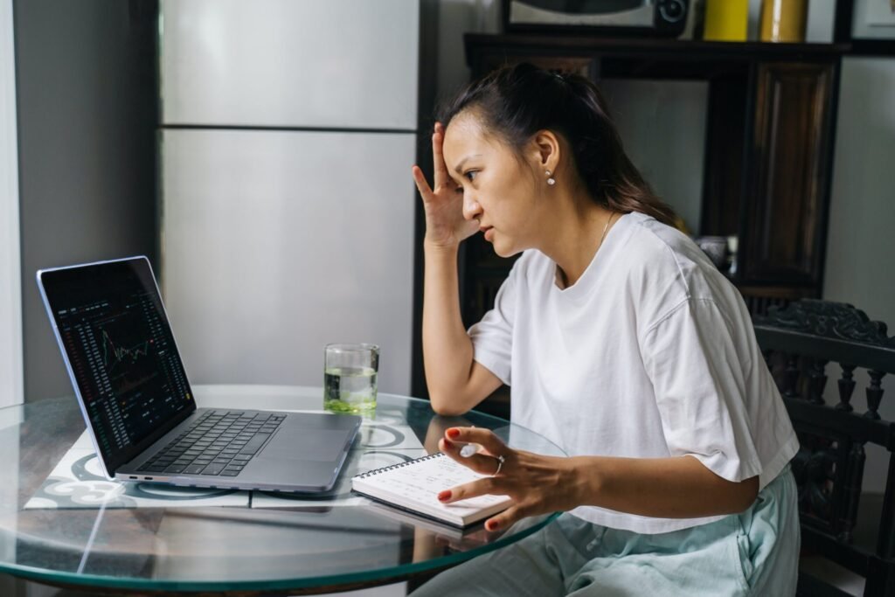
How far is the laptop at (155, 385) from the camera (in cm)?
94.9
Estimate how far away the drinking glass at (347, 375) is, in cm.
127.1
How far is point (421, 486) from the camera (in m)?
0.854
